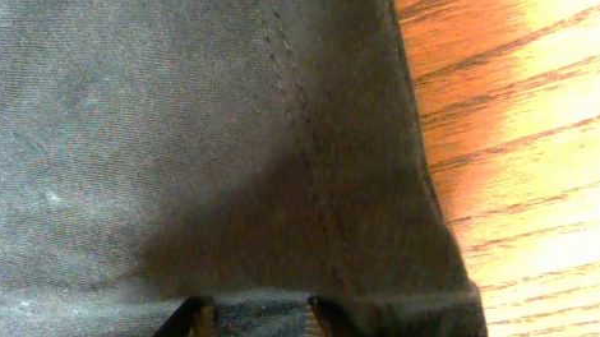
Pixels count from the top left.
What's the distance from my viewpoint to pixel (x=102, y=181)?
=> About 9 cm
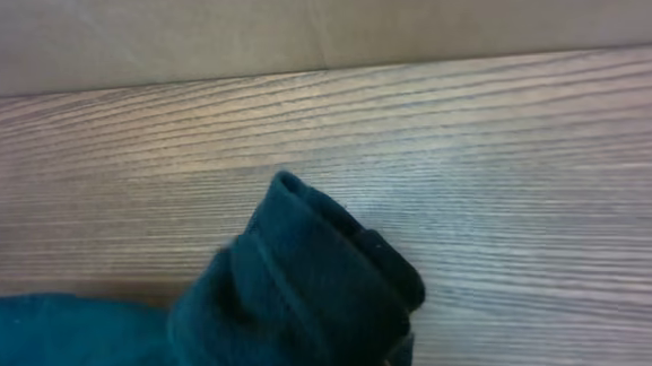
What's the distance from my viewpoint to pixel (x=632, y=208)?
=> About 22 cm
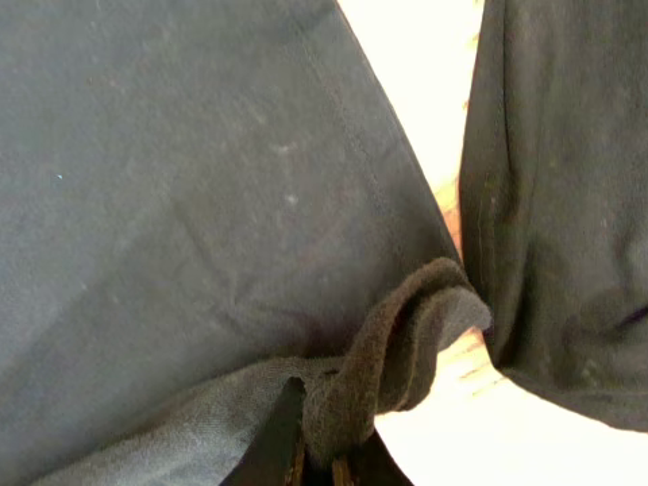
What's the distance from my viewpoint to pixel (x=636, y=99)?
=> About 15 cm
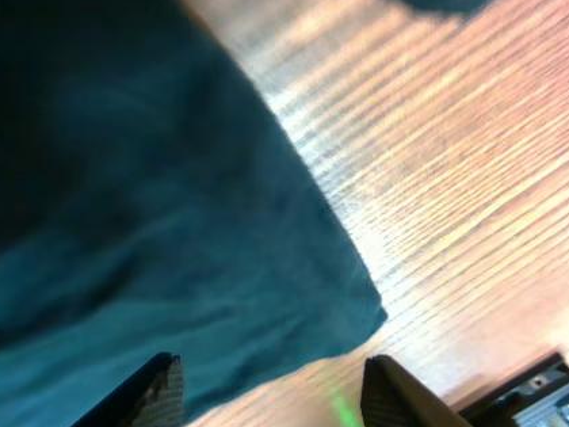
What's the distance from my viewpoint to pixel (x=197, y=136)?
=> About 10 cm
